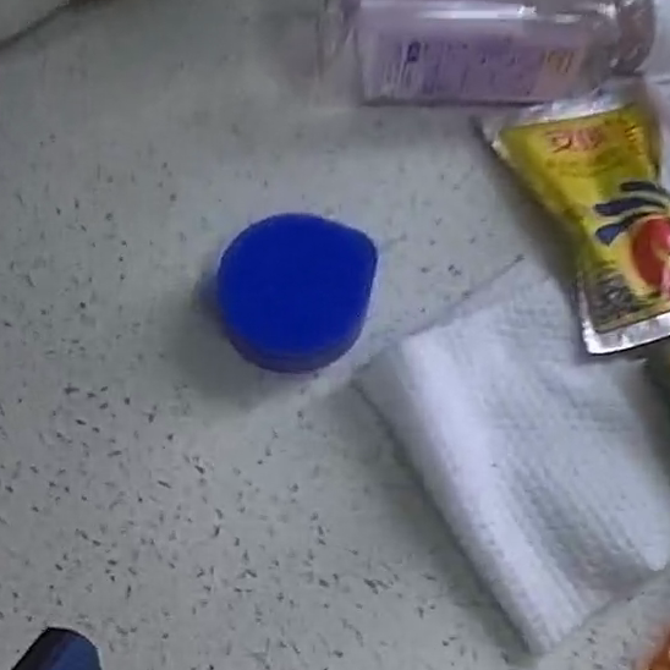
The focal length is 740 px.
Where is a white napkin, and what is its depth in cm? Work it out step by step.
Position in the image: (545, 450)
Endpoints: (459, 310), (637, 590)
Span in pixels = √((637 − 459)² + (590 − 310)²) = 332 px
Physical span ≈ 9.3 cm
Depth = focal length × physical span / span in pixels = 740 × 9.3 / 332 = 20.7 cm
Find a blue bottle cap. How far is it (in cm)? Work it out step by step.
Position in the image: (294, 279)
Endpoints: (216, 274), (367, 311)
Span in pixels = √((367 − 216)² + (311 − 274)²) = 155 px
Physical span ≈ 4.3 cm
Depth = focal length × physical span / span in pixels = 740 × 4.3 / 155 = 20.5 cm
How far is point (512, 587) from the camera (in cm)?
19.0
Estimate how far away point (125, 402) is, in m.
0.196
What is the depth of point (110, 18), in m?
0.242
